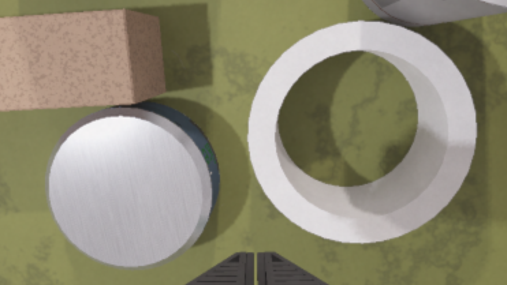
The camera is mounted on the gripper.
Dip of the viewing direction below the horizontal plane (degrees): 77 deg
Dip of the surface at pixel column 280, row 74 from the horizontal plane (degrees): 0 deg
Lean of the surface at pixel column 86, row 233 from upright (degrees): 90 deg
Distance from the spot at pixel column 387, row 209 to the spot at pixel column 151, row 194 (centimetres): 11 cm
